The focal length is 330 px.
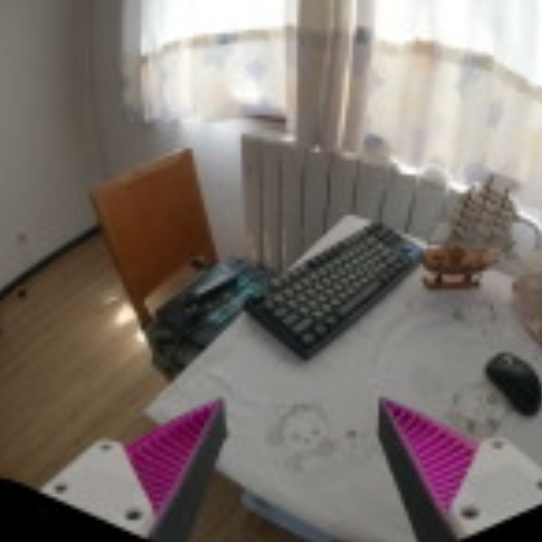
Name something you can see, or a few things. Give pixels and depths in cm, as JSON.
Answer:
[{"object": "wooden chair", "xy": [157, 228], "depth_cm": 87.7}, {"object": "black keyboard", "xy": [332, 283], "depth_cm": 52.0}, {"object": "white table", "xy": [354, 387], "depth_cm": 40.8}, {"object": "radiator", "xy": [306, 194], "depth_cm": 99.9}, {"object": "dark mouse", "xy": [510, 384], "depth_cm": 36.4}, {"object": "small wooden model", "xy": [465, 239], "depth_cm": 49.5}]

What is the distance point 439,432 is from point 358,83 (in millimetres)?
809

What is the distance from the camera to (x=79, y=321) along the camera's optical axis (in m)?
1.489

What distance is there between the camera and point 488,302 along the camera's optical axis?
0.530m

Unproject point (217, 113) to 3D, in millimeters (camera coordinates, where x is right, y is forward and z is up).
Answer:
(-201, 1046, 557)

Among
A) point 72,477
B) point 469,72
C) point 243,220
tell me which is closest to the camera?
point 72,477

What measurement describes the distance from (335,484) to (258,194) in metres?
0.968

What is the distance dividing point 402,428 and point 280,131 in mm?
1034

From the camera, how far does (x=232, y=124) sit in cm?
110.4

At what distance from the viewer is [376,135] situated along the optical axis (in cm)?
83.4

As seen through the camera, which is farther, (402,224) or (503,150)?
(402,224)

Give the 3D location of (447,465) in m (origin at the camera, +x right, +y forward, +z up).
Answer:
(0.055, 0.079, -0.063)

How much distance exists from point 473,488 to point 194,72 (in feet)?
3.977

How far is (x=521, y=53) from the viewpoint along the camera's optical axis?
1.508 feet

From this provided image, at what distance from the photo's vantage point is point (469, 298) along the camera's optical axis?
539 millimetres

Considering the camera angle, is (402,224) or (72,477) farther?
(402,224)

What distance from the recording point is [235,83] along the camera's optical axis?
98.3 cm

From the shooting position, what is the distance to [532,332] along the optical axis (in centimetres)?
45.3
